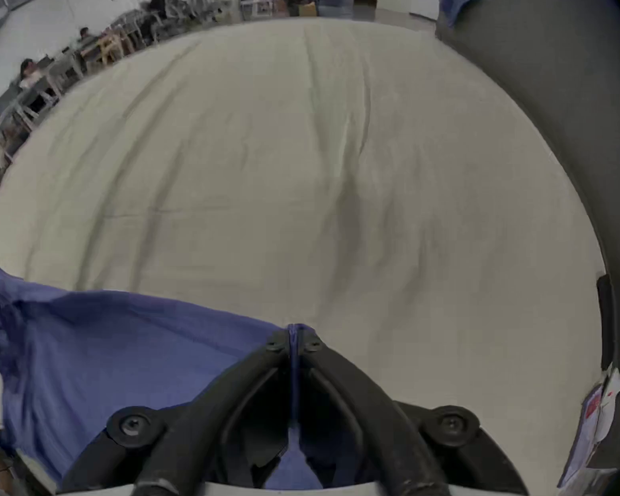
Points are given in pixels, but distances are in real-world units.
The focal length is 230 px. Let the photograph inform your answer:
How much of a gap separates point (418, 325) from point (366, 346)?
4.7 cm

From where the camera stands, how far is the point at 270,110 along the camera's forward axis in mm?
264

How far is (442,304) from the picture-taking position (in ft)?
0.56

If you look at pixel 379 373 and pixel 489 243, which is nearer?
pixel 379 373

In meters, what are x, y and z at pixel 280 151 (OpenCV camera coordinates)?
(-0.031, -0.105, 0.231)

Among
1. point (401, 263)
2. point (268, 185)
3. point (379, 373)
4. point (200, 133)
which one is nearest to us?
point (379, 373)

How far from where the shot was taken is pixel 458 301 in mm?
170

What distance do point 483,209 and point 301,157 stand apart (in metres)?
0.21

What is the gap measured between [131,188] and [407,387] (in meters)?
0.36

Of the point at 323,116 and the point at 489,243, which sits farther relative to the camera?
the point at 323,116

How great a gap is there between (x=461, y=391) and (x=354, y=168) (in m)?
0.23

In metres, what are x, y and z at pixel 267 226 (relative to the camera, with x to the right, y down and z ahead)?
(-0.037, -0.019, 0.195)

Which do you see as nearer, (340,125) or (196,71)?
(340,125)

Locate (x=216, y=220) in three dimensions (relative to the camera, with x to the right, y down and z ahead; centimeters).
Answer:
(-8.7, -2.5, 19.7)

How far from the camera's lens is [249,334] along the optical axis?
0.574 feet

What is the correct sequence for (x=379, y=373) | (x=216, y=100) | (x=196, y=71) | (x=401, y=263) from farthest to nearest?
(x=196, y=71), (x=216, y=100), (x=401, y=263), (x=379, y=373)

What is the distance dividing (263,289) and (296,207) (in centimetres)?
7.9

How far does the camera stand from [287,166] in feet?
0.73

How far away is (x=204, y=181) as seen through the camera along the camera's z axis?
0.22 metres

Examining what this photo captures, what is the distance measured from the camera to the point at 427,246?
0.622 feet

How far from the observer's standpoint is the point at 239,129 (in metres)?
0.25

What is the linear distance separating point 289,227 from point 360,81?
0.30m

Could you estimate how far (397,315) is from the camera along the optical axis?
6.56 inches
